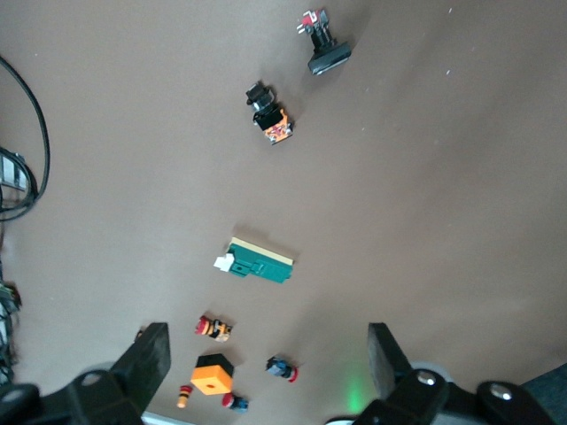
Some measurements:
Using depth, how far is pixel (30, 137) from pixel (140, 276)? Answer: approx 32.1cm
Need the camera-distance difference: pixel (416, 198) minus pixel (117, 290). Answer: -20.3cm, approximately.
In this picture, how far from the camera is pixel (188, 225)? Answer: Roughly 60.6cm from the viewpoint.
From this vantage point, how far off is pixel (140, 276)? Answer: The camera is 70.4cm from pixel (140, 276).
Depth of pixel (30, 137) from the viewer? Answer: Pixel (30, 137) sits about 52.0cm away.
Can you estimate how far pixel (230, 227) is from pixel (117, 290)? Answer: 33.6cm
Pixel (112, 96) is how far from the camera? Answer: Close to 47.0cm.
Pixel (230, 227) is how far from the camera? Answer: Somewhere near 60.0cm.
